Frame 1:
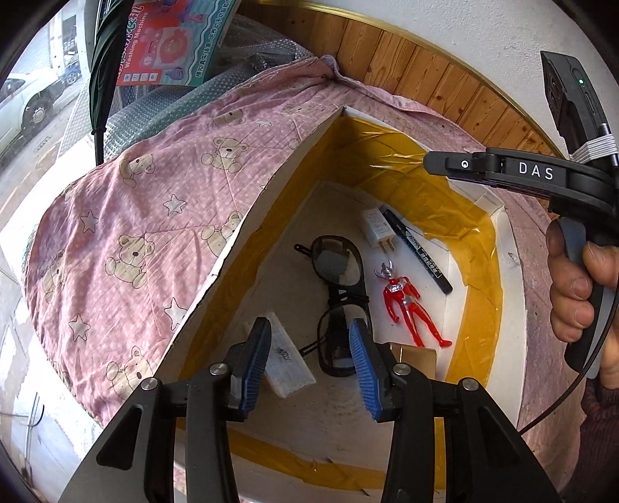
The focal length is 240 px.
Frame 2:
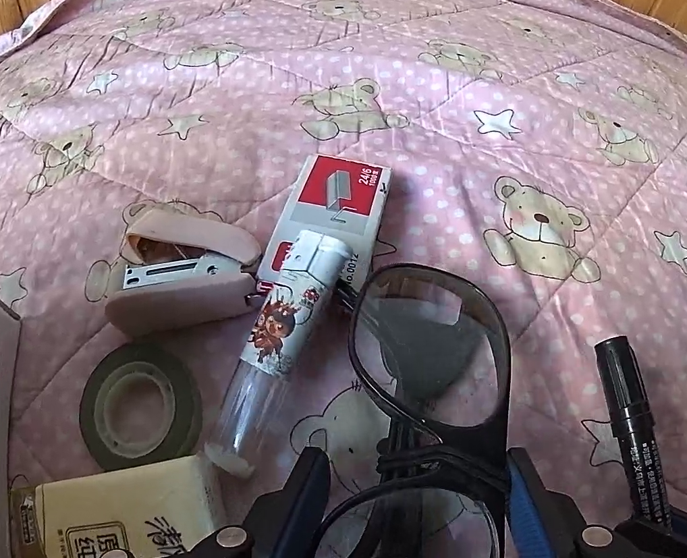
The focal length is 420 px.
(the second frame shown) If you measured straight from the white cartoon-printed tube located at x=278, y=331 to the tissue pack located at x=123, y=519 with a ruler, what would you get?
~8cm
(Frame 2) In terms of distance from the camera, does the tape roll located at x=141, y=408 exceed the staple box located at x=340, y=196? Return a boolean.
False
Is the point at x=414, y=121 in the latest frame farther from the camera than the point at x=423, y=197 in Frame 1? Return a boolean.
False
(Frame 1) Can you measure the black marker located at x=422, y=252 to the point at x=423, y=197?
~7cm
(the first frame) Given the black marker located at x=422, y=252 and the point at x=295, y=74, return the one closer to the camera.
The black marker located at x=422, y=252
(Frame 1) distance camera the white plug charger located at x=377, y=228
~27cm
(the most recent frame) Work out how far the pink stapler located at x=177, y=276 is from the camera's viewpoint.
~14cm
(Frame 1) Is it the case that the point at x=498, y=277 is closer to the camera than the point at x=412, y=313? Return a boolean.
True
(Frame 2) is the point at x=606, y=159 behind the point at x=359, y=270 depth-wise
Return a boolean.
True
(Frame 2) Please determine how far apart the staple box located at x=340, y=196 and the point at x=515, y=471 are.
~12cm
